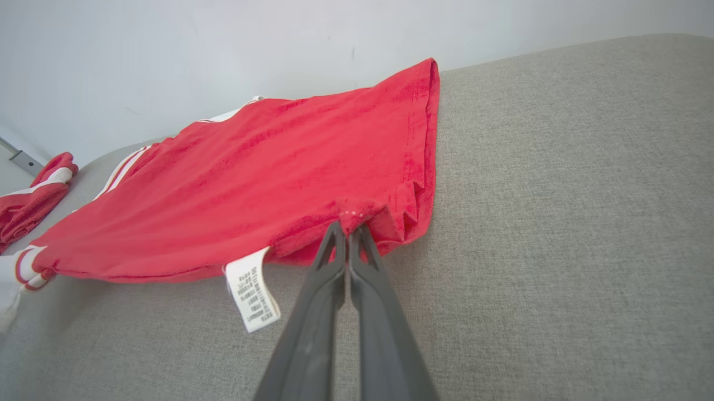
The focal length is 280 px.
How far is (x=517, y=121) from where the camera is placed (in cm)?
22.6

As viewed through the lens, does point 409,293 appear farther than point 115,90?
No

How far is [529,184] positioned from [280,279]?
0.18 m

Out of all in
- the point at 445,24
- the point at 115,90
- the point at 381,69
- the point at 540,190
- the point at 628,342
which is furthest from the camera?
the point at 115,90

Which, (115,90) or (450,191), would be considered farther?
(115,90)

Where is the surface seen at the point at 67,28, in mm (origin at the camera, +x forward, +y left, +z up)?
(508, 574, 339)

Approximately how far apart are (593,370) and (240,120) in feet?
1.33

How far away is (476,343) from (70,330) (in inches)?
13.49

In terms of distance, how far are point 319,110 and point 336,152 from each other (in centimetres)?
10.3

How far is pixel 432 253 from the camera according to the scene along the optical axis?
0.17 meters

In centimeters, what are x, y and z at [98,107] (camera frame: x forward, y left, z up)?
(64.5, 62.9, 22.2)

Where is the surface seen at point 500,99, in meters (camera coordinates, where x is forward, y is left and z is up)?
(0.253, -0.135, 0.092)

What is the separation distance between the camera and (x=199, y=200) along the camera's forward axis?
0.25 m

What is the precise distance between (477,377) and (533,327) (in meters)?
0.04

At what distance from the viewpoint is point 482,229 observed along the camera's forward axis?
16.9 centimetres

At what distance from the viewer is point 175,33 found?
0.49 m

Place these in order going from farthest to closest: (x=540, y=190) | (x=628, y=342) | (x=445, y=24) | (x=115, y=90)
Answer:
(x=115, y=90) > (x=445, y=24) > (x=540, y=190) > (x=628, y=342)

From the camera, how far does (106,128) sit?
693 millimetres

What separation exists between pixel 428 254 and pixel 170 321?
0.19 m

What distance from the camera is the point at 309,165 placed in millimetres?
249

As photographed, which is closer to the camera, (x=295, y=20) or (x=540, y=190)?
(x=540, y=190)

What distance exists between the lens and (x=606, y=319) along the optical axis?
0.12 m

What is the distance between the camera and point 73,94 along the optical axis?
2.043ft
